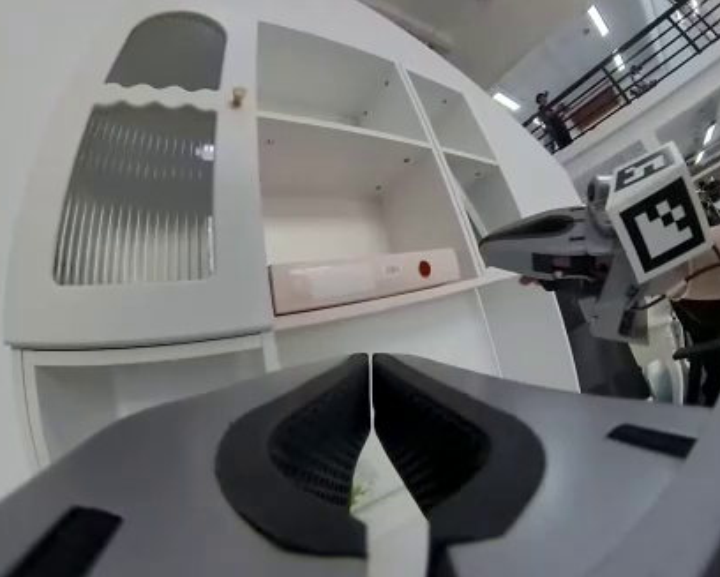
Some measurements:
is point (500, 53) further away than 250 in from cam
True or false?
False.
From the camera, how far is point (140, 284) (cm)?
22.8 cm.
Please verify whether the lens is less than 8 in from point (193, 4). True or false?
False.
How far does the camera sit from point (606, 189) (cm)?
15.9 cm.
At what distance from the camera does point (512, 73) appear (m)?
3.578 m.
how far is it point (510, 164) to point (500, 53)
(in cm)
437.8 cm.
